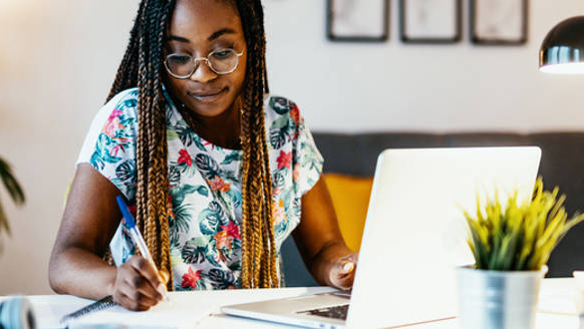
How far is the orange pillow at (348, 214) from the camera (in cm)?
233.7
